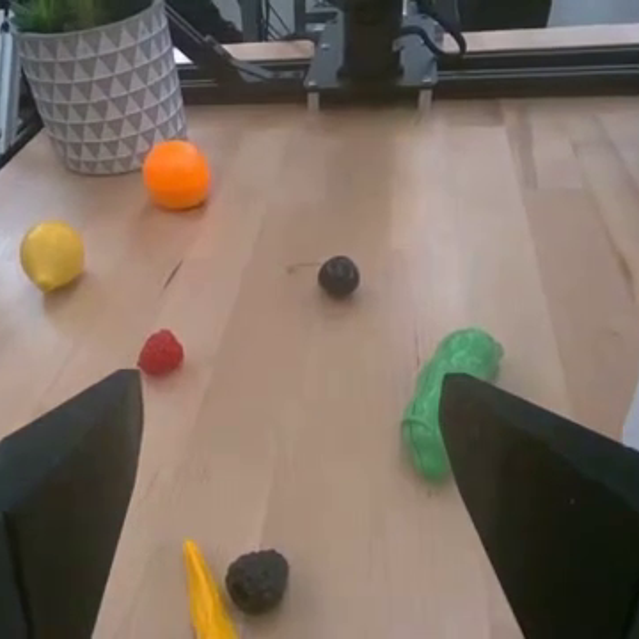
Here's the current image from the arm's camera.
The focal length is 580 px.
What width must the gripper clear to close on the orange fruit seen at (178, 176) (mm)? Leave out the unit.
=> 50
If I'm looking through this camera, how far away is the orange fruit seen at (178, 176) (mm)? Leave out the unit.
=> 444
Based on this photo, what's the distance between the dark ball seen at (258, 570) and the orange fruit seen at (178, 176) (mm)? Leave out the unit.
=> 305
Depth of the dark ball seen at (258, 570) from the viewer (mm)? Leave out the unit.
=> 229
